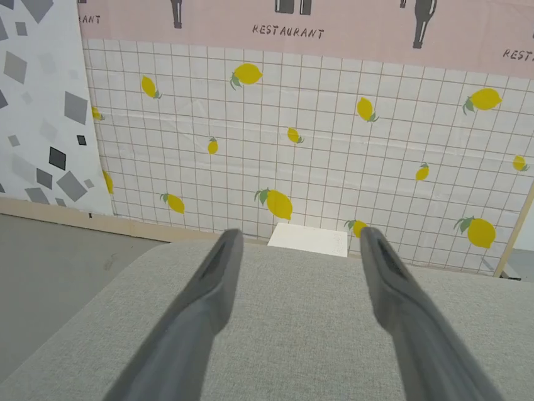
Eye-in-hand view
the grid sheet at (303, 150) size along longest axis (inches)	48.1
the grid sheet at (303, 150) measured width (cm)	45.4
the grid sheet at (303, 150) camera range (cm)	84.9
